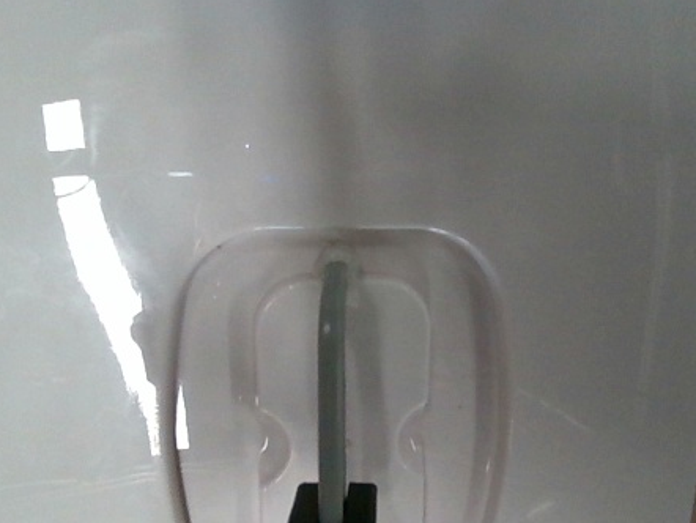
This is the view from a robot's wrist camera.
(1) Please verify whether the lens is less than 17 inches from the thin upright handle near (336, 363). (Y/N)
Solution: Y
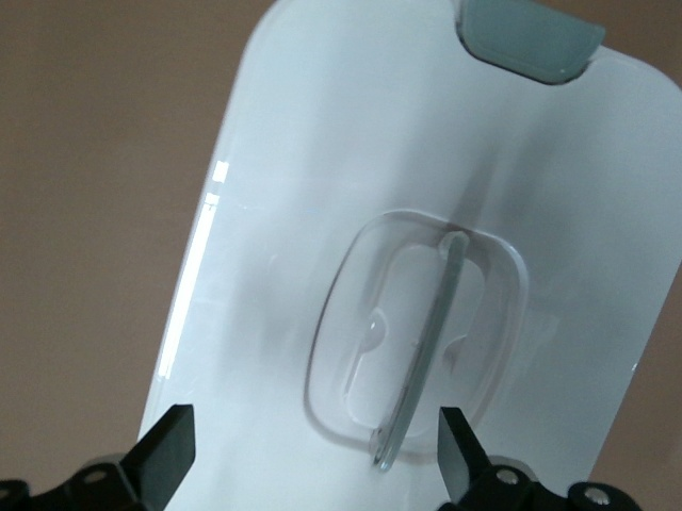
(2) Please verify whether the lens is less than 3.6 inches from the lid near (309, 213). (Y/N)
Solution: N
